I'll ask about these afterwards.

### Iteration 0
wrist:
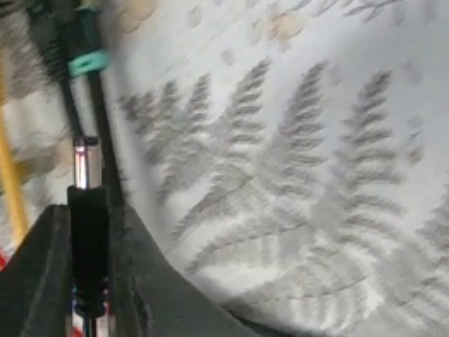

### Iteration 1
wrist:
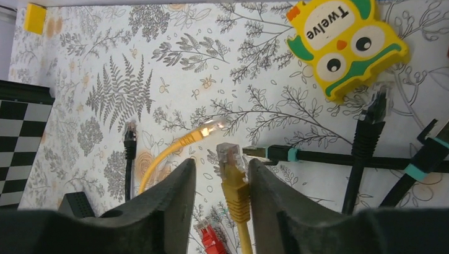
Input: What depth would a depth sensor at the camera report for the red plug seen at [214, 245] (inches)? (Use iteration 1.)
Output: Roughly 8.6 inches.
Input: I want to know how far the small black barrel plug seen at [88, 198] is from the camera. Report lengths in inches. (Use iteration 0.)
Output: Roughly 5.4 inches.
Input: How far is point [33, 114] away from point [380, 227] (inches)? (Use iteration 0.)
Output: Roughly 5.1 inches.
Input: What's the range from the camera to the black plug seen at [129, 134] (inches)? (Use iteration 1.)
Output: Roughly 12.1 inches.
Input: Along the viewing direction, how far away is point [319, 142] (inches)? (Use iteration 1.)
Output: Roughly 7.1 inches.
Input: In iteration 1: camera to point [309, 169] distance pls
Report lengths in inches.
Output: Roughly 7.3 inches.
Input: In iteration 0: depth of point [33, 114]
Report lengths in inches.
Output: Roughly 10.8 inches.
